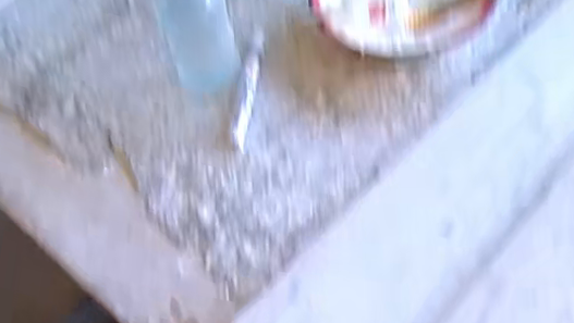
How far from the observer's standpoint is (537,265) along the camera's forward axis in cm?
52.5

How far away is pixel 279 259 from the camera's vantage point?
0.575 m

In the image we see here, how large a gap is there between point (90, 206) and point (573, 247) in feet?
1.317

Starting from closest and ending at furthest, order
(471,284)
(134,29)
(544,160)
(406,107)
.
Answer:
1. (471,284)
2. (544,160)
3. (406,107)
4. (134,29)

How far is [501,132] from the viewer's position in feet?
2.014

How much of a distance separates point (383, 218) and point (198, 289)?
0.159m

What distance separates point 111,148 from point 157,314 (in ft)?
0.596

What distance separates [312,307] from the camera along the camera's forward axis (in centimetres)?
53.8

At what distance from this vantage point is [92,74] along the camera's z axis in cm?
73.3

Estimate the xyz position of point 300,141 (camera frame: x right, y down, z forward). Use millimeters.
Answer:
(12, -18, 649)

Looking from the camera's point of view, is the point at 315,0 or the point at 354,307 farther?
the point at 315,0

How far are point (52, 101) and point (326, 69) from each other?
27.0 centimetres

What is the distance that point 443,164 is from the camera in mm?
603

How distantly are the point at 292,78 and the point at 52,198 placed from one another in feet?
0.811

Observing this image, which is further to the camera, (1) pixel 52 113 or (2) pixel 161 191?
(1) pixel 52 113

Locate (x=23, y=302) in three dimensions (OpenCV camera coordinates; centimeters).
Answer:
(-70.4, 37.8, 193.1)

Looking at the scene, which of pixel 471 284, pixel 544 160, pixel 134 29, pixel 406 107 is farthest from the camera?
pixel 134 29

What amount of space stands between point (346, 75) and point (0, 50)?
36.9 cm

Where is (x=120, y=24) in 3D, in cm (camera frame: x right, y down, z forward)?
(-17.9, -14.8, 78.1)

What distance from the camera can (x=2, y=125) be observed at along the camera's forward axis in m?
0.712

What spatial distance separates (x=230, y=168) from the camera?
641 millimetres

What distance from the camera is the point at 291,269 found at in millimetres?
565

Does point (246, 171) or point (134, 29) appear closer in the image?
point (246, 171)
